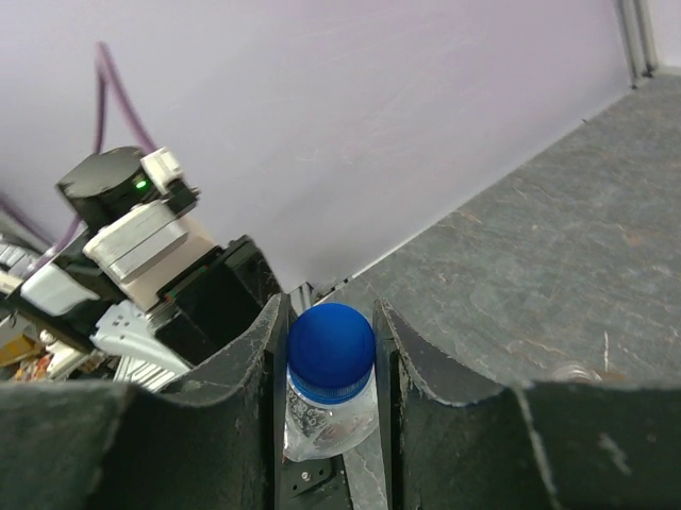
**How far does point column 396, row 360 lie from the point of view of this shot in centimetres? No need to be exact.**
9 centimetres

**Give me the direct distance from point column 429, row 300 to point column 396, row 360. Answer in centimetres. No need to be exact.**
54 centimetres

**How far back from the lens is point column 133, row 341 in centimetres? No need to be exact.**
52 centimetres

**Estimate how far from the lens point column 429, row 300 is. Answer in centimetres. No need to be exact.**
62 centimetres

**What's the depth of point column 128, row 33 in this frame in centimetres? No need to be exact.**
58 centimetres

**Does point column 478, row 133 or point column 306, row 48 sit farther from the camera?**
Point column 478, row 133

